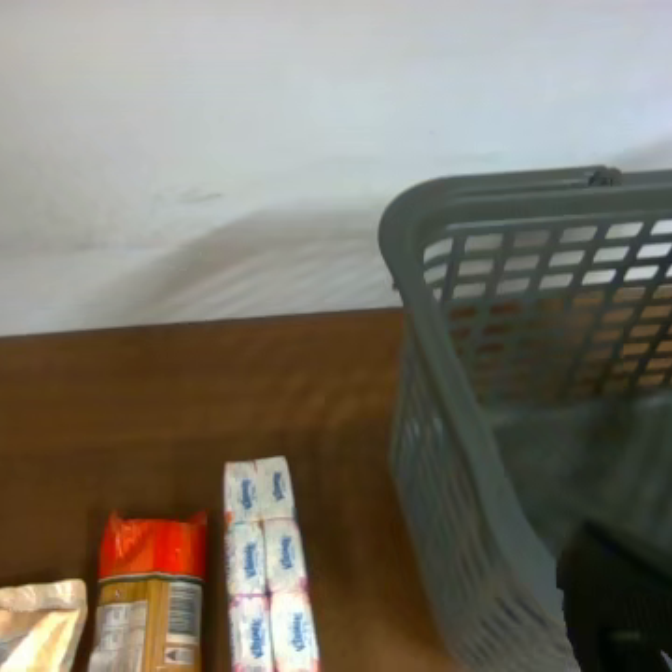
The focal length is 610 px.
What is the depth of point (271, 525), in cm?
46.2
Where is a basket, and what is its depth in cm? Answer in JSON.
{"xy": [631, 392], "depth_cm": 59.9}
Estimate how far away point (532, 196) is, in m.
0.420
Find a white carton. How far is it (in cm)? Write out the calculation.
Position in the image: (284, 540)
Edge pixels: (283, 519), (287, 590)
Size in the image = sqrt((287 - 283)^2 + (590 - 519)^2) = 71 px
Real size: about 5.1 cm
Distance from the camera = focal length * real size / size in the image = 610 * 5.1 / 71 = 43.8 cm
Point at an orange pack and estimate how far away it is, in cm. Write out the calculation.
Position in the image: (150, 549)
Edge pixels: (99, 590), (201, 594)
Size in the image = sqrt((201 - 99)^2 + (594 - 590)^2) = 102 px
Real size: about 8.1 cm
Distance from the camera = focal length * real size / size in the image = 610 * 8.1 / 102 = 48.4 cm
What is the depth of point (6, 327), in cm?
67.3
